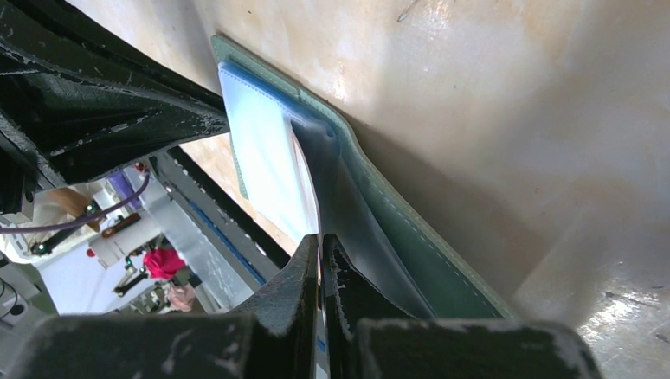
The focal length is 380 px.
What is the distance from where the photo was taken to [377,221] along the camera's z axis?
13.1cm

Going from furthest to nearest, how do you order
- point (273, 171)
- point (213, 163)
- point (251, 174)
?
point (213, 163), point (251, 174), point (273, 171)

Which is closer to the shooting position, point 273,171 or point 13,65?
point 13,65

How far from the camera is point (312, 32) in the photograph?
0.376 feet

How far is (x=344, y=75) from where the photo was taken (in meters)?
0.114

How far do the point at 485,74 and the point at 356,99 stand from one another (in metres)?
0.045

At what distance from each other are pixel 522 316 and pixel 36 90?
0.188 m

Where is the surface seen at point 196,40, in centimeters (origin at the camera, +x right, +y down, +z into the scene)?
(-6.8, -7.4, 18.3)

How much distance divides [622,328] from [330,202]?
0.097m

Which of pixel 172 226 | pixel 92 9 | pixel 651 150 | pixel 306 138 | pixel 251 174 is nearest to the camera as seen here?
pixel 651 150

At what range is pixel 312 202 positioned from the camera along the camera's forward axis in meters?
0.157

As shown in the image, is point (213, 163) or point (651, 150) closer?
point (651, 150)

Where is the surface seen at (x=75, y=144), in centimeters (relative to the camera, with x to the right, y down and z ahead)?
(-11.0, -1.9, 15.6)

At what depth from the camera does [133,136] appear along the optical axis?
174 mm

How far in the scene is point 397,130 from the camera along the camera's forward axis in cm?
11.0

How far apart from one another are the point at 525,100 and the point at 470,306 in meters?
0.070

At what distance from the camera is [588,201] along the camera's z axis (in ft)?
0.255

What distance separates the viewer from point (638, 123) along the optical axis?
6.3cm

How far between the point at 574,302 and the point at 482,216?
31mm

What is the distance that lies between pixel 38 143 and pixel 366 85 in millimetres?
132

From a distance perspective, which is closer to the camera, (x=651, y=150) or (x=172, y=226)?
(x=651, y=150)

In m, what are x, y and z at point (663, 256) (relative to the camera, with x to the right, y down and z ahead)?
(0.064, 0.013, 0.072)

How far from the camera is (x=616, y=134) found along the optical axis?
67 mm
